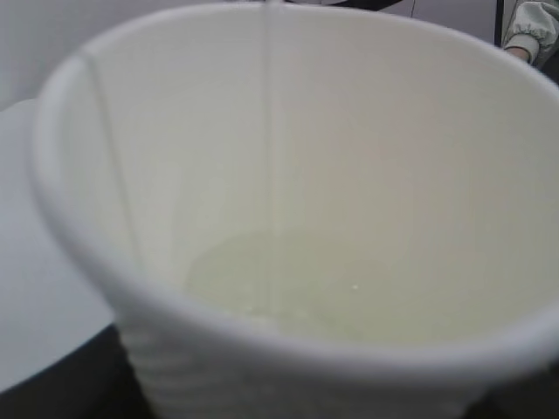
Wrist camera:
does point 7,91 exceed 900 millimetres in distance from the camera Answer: No
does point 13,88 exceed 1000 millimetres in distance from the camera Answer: No
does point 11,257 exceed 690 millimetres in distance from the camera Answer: No
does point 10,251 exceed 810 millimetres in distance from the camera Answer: No
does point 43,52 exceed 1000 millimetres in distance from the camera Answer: No
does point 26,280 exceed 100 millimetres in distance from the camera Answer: Yes
